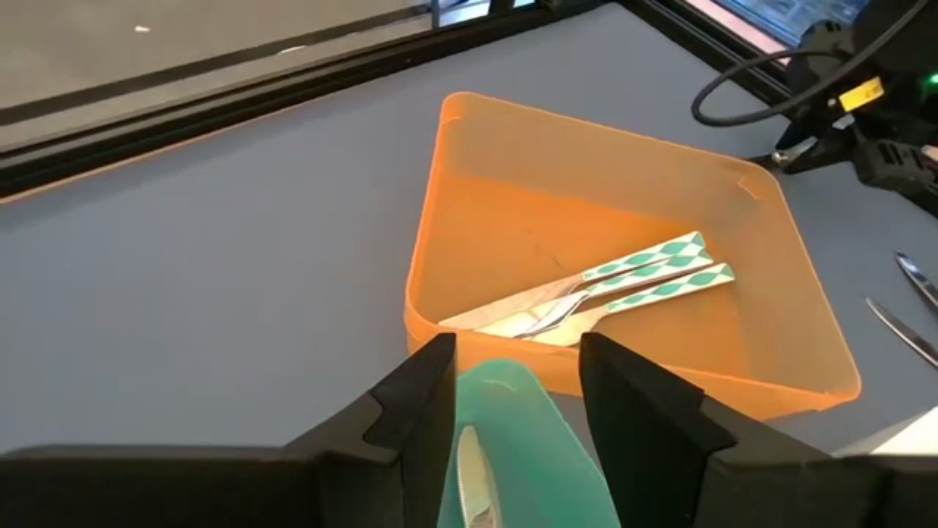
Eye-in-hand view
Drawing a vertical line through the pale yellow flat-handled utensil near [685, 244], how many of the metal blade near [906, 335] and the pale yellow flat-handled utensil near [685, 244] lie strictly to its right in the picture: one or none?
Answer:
One.
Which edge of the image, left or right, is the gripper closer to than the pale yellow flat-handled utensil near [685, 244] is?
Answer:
Left.
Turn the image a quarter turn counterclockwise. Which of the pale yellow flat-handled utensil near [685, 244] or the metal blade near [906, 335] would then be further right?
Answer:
The metal blade.
